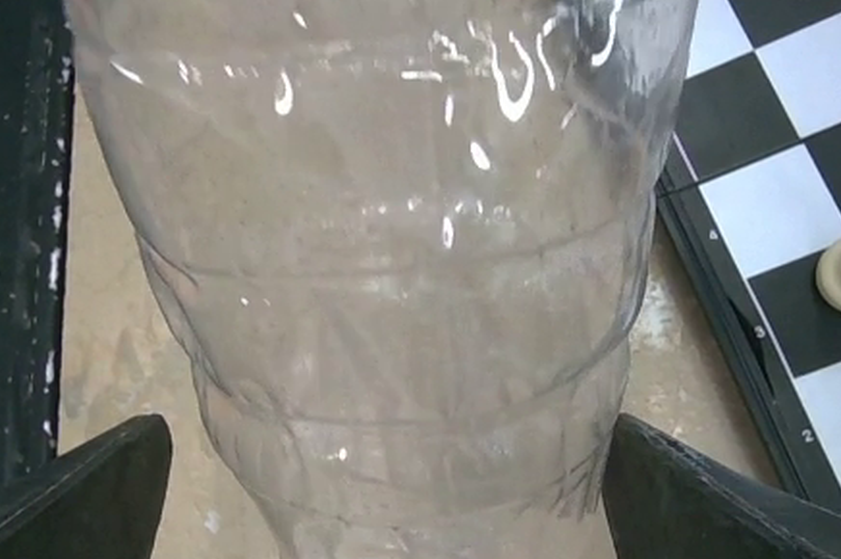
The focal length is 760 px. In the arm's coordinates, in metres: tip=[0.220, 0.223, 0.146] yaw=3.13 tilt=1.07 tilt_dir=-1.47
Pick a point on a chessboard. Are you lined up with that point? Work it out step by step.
Chessboard: pixel (836, 106)
Where the gripper would land, going straight down: (452, 453)
Gap right in the picture ≈ 0.131 m
Gap up in the picture ≈ 0.113 m
Picture right, in the arm's axes = (cos(yaw), sin(yaw)) = (cos(3.13), sin(3.13)) = (-1.000, 0.012)
Picture up, in the arm's axes = (-sin(yaw), cos(yaw)) = (-0.012, -1.000)
Move = gap right × picture right + gap up × picture up = 0.131 × (-1.000, 0.012) + 0.113 × (-0.012, -1.000) = (-0.132, -0.111) m
New position = tip + move = (0.220, 0.223) + (-0.132, -0.111) = (0.088, 0.112) m
Length of the move = √((-0.132)² + (-0.111)²) = 0.172 m
Lined up (within 0.02 m)? 0.172 ≥ 0.02, so no
